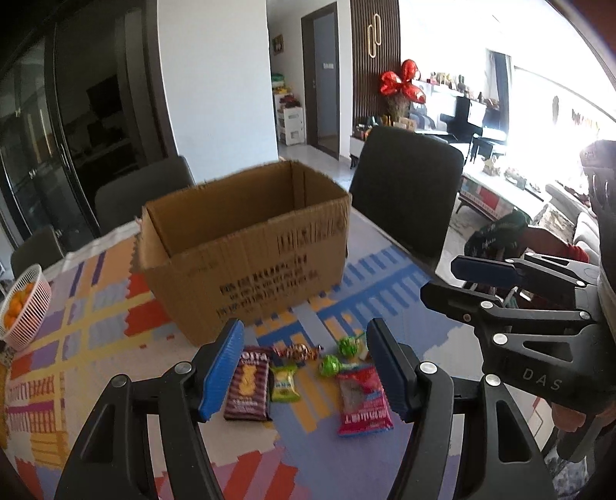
How far apart are the surface at column 297, row 257 and the surface at column 278, row 100 in real space, point to point? Answer: 3823 mm.
The surface at column 341, row 253 is how far from the camera? Answer: 298 mm.
which is nearer, the surface at column 186, row 109 or the surface at column 297, row 257 Answer: The surface at column 297, row 257.
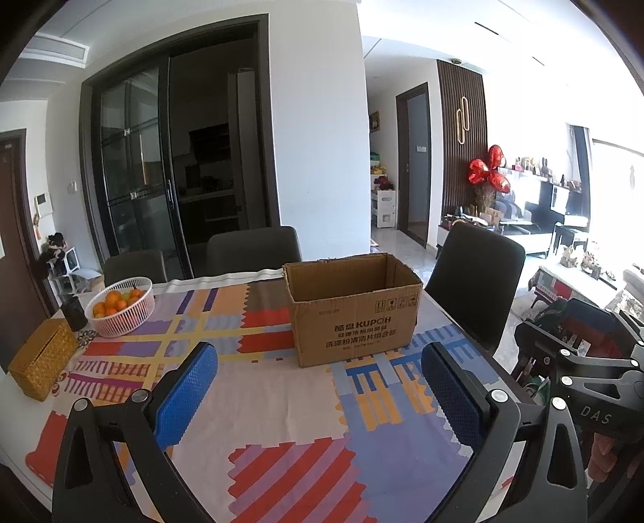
How far apart are the surface at column 488, row 223 and the surface at column 423, row 234 in real space, point to point? Answer: 1101 mm.
The surface at column 304, row 114 is how far from the camera? Answer: 1259 mm.
which is nearer, the surface at column 124, row 283 or the surface at column 214, row 88 Answer: The surface at column 124, row 283.
